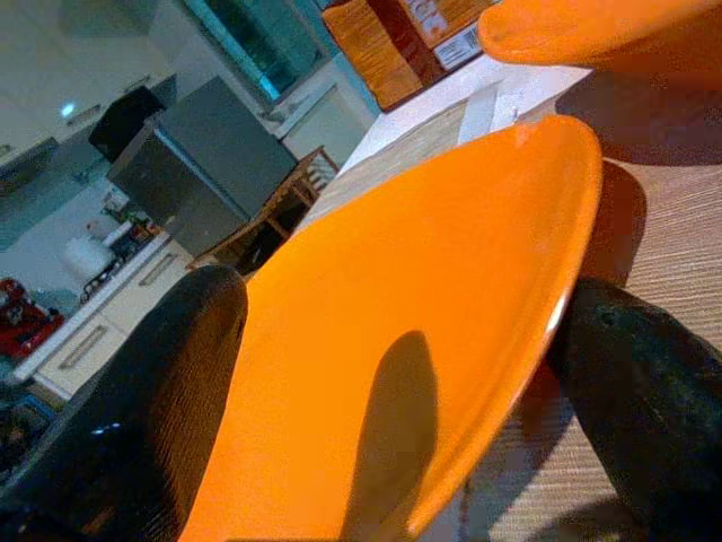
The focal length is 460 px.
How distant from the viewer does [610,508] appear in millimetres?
81

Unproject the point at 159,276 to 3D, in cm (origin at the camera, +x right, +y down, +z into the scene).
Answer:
(-75.3, 3.6, 169.8)

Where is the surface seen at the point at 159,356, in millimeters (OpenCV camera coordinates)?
(-29, 13, 66)

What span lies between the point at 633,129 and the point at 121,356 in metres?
0.17

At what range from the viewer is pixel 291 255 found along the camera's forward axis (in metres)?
0.27

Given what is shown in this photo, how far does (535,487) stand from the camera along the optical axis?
9.3cm

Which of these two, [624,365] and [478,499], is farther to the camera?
[478,499]

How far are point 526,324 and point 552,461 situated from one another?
3.1 cm

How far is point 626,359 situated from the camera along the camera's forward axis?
6.9 centimetres

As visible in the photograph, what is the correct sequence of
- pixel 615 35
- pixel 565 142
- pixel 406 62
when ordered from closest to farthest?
pixel 615 35 < pixel 565 142 < pixel 406 62

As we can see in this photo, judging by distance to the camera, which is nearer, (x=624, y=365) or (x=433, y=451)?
(x=624, y=365)

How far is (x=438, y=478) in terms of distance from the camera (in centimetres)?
7.3

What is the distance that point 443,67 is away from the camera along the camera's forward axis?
450mm

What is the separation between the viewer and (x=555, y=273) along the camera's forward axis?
0.286ft

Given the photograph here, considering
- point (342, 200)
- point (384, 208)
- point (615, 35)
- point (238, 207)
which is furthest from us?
point (238, 207)

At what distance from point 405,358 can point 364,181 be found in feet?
0.81

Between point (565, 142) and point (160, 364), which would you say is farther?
point (565, 142)

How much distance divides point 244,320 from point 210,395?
2.5 cm

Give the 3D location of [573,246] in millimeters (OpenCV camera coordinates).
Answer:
(41, -4, 88)

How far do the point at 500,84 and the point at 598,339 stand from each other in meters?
0.30

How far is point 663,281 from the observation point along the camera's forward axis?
4.24 inches

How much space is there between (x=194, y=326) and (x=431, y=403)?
0.06m

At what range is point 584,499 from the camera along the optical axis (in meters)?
0.09
